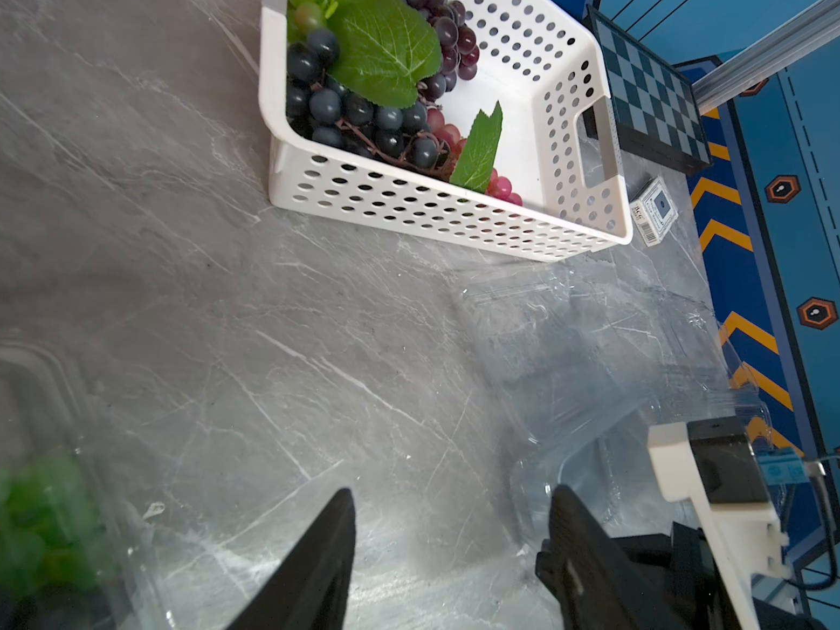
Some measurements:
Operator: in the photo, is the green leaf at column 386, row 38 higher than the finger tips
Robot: Yes
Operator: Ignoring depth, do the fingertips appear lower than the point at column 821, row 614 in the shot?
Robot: No
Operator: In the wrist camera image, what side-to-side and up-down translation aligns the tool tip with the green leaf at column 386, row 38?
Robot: Left 43 millimeters / up 123 millimeters
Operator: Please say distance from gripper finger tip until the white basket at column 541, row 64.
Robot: 414 millimeters
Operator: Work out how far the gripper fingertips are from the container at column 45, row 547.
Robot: 186 millimeters
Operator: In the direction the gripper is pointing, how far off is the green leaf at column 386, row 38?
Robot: 211 millimeters
